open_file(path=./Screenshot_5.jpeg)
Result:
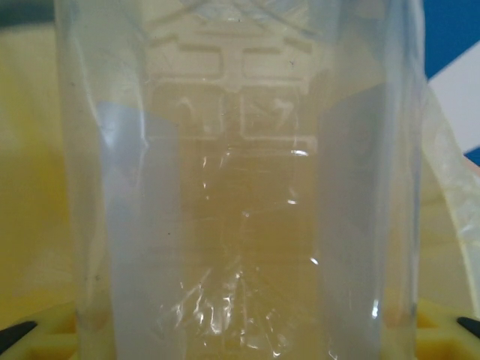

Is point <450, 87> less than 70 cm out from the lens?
Yes
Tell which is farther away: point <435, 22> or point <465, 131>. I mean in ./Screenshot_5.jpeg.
Point <465, 131>, it's more distant.
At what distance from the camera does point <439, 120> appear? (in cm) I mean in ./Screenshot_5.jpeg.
Its depth is about 41.6 cm.
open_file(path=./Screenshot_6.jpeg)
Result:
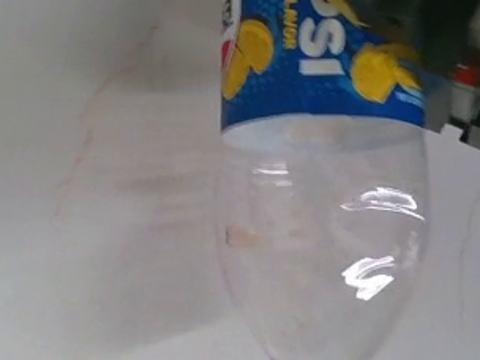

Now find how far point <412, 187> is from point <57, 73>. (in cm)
Around 13.2 cm, point to point.
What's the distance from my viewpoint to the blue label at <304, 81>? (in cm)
Roughly 17.6 cm from the viewpoint.
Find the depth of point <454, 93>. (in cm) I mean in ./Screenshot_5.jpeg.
Roughly 38.1 cm.
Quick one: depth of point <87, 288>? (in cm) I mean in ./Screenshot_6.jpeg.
Maybe 21.4 cm.
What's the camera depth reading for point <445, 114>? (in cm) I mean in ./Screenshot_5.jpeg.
That's 40.5 cm.
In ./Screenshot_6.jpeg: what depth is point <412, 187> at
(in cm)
Looks like 18.2 cm.
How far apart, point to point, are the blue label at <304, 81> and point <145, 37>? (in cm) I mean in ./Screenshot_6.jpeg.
roughly 10.6 cm
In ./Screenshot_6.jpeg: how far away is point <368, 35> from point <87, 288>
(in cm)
12.5 cm or so.
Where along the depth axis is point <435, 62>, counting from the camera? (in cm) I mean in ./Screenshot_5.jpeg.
Close to 36.6 cm.
